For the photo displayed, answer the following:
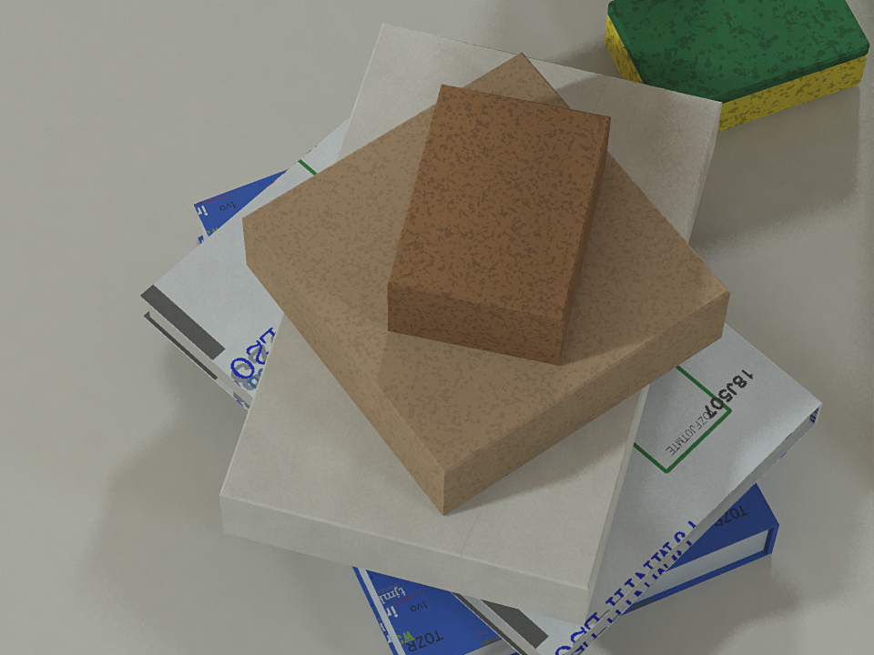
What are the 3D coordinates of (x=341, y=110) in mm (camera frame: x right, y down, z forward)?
(-36, -83, 1114)

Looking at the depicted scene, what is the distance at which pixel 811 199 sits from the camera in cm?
109.6

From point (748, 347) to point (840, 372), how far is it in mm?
57

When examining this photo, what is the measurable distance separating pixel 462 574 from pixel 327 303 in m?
0.100

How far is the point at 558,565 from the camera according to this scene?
3.101ft

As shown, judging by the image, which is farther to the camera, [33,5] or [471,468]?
[33,5]

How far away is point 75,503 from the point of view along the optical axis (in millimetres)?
1033

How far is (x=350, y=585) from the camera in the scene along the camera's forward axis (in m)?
1.019

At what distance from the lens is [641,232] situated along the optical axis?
967mm

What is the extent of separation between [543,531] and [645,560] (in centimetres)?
4.7

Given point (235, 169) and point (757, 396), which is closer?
point (757, 396)

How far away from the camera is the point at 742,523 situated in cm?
100.5

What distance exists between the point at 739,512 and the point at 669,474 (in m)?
0.031

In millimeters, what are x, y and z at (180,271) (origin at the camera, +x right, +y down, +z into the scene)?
(-91, -20, 1032)

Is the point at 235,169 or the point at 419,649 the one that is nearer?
the point at 419,649

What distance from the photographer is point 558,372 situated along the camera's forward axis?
3.090ft

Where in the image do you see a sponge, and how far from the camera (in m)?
(738,51), 1.096 m

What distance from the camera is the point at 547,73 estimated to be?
1037 mm
